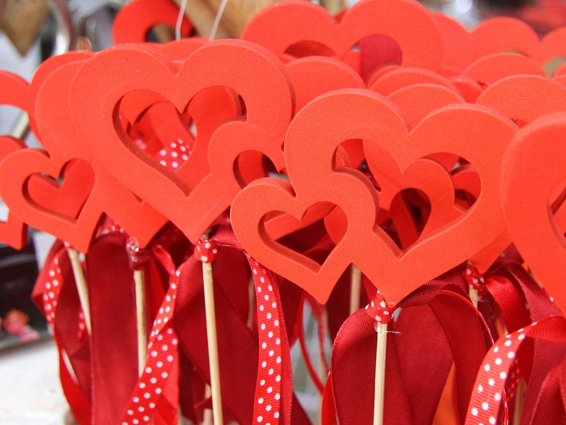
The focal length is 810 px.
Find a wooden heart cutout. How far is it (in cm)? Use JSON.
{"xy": [362, 194], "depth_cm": 26.4}
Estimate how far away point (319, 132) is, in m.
0.258
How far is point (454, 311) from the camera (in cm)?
29.9
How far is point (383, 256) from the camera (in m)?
0.271
